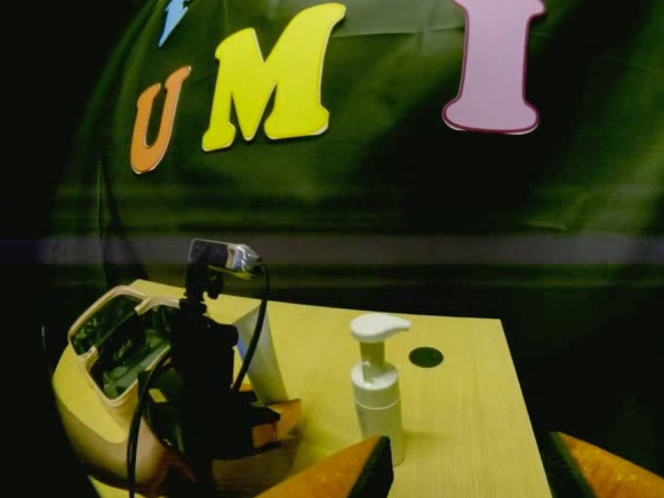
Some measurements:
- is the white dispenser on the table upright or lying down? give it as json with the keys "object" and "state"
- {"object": "white dispenser", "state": "upright"}
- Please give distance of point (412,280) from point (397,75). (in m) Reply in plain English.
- The estimated distance from point (397,75) to point (412,280) is 0.465 meters.
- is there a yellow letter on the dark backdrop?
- yes, a yellow m
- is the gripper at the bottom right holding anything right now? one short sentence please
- no, its orange-tipped jaws are open with nothing between them.
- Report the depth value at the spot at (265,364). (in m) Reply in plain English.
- The distance from the camera to the spot at (265,364) comes out to 0.401 meters.
